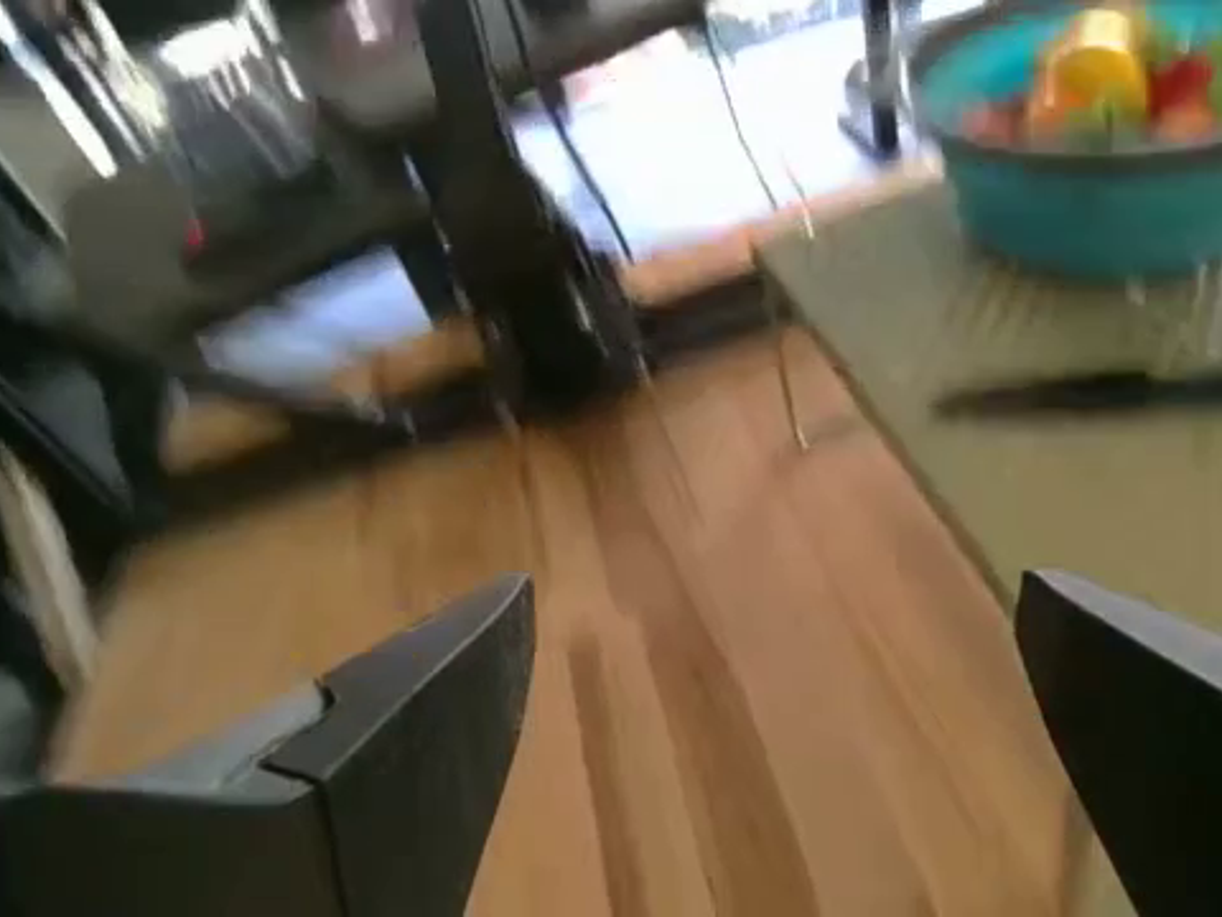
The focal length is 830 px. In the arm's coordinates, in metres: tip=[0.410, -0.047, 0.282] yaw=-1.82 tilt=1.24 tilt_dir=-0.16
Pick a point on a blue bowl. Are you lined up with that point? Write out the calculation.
Blue bowl: at (1113, 215)
Where the gripper would land if it went straight down: below the picture
Offset right in the picture ≈ 0.130 m
Offset up in the picture ≈ 0.238 m
Picture right, in the arm's axes = (cos(yaw), sin(yaw)) = (cos(-1.82), sin(-1.82)) = (-0.247, -0.969)
Picture up, in the arm's axes = (-sin(yaw), cos(yaw)) = (0.969, -0.247)
Move = offset right * picture right + offset up * picture up = 0.130 * (-0.247, -0.969) + 0.238 * (0.969, -0.247) = (0.199, -0.185) m
Goal = tip + move = (0.410, -0.047) + (0.199, -0.185) = (0.609, -0.232) m
Length of the move = sqrt(0.199^2 + (-0.185)^2) = 0.272 m
Lined up (within 0.02 m)? 0.272 >= 0.02, so no
